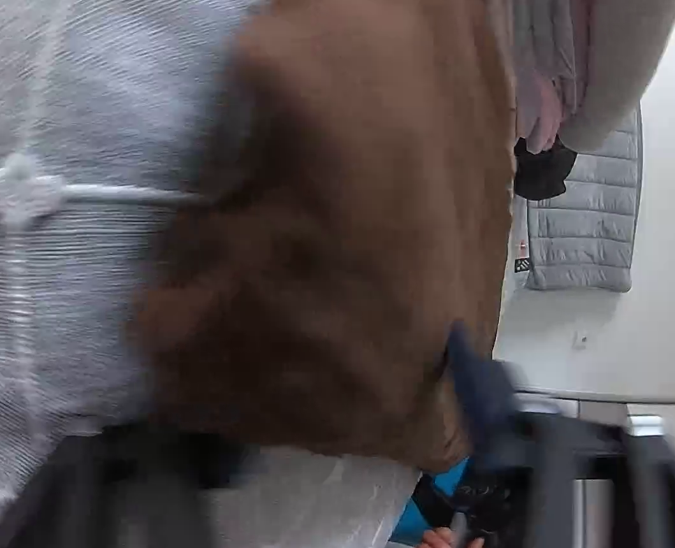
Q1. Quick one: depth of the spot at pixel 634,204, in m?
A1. About 1.574 m from the camera.

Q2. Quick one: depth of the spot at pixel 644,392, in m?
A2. About 1.707 m from the camera.

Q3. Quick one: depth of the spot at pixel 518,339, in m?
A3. About 2.055 m from the camera.

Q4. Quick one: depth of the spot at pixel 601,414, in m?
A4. About 1.715 m from the camera.

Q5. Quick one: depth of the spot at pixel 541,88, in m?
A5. About 0.669 m from the camera.

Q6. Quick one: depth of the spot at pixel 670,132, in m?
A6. About 1.423 m from the camera.

